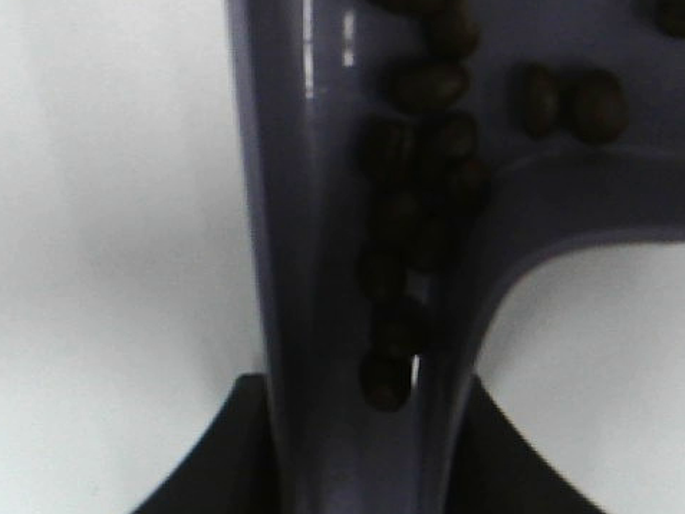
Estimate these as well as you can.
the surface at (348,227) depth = 4.4 in.
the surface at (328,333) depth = 4.7 in.
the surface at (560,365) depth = 4.9 in.
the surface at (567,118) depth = 4.1 in.
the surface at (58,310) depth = 4.8 in.
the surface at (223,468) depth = 3.5 in.
